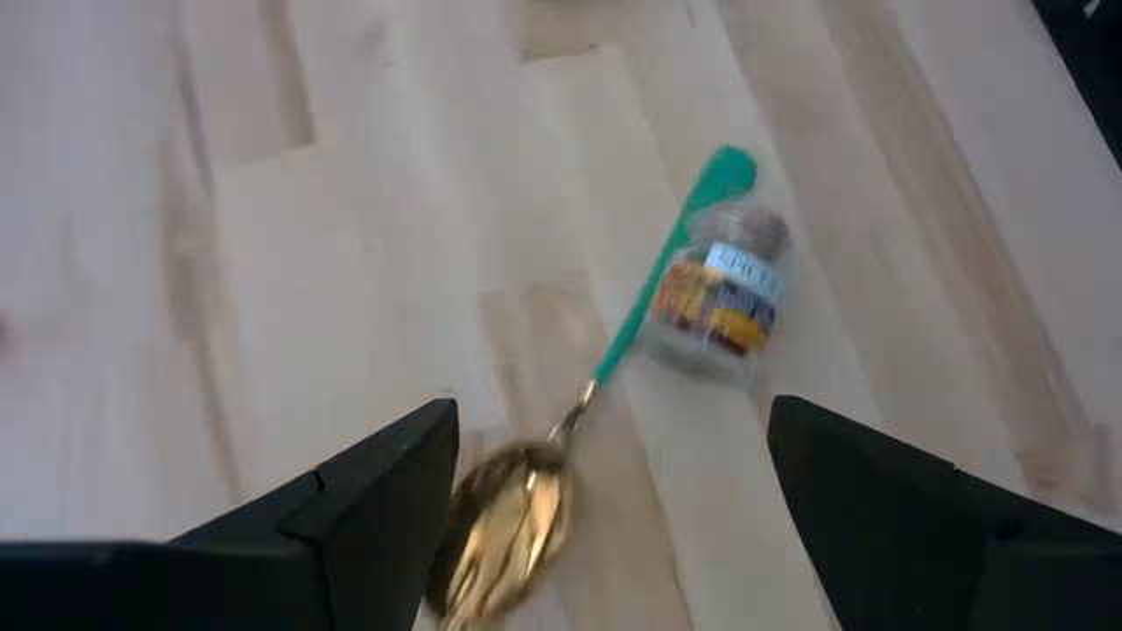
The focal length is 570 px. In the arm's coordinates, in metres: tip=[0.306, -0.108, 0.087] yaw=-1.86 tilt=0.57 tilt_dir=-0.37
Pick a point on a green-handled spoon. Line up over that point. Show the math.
Green-handled spoon: pixel (610, 360)
Where the gripper would land: (581, 432)
Gap right in the picture ≈ 0.012 m
Gap up in the picture ≈ 0.027 m
Picture right, in the arm's axes = (cos(yaw), sin(yaw)) = (cos(-1.86), sin(-1.86)) = (-0.285, -0.958)
Picture up, in the arm's axes = (-sin(yaw), cos(yaw)) = (0.958, -0.285)
Move = gap right × picture right + gap up × picture up = 0.012 × (-0.285, -0.958) + 0.027 × (0.958, -0.285) = (0.022, -0.019) m
Goal = tip + move = (0.306, -0.108) + (0.022, -0.019) = (0.328, -0.127) m
Length of the move = √(0.022² + (-0.019)²) = 0.029 m
Lined up before moving (within 0.02 m)? 0.029 ≥ 0.02, so no
